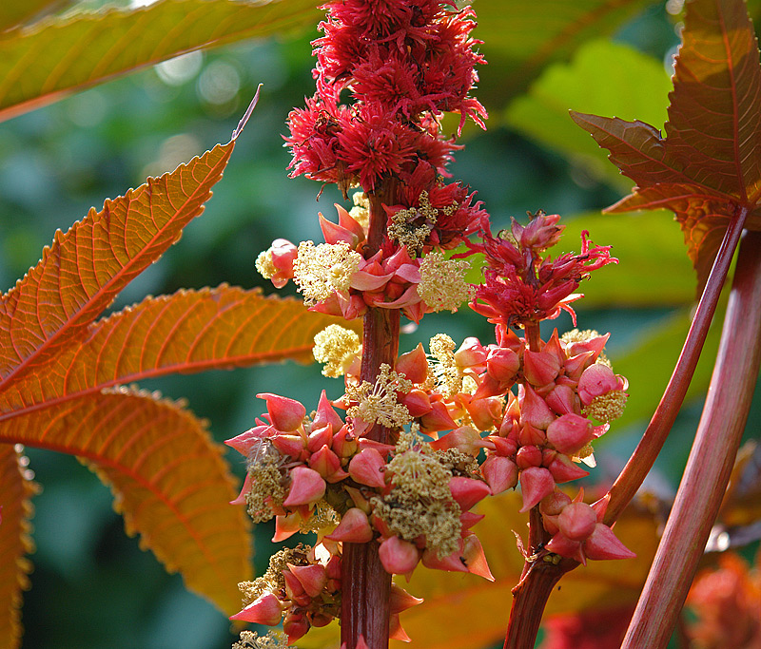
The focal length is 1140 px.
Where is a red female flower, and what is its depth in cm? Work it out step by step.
Location: (531, 273)
Edge pixels: (476, 292), (609, 246)
Apparent span = sqrt((609 - 476)^2 + (292 - 246)^2) = 141 px
True span ≈ 3.4 cm
Depth = focal length * true span / apparent span = 1140 * 3.4 / 141 = 27.5 cm
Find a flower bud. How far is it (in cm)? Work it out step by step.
Location: (605, 544)
Edge pixels: (588, 538), (635, 556)
Apparent span = sqrt((635 - 588)^2 + (556 - 538)^2) = 50 px
True span ≈ 1.2 cm
Depth = focal length * true span / apparent span = 1140 * 1.2 / 50 = 27.4 cm
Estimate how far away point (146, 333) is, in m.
0.348
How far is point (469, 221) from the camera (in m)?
0.277
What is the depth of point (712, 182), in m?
0.294
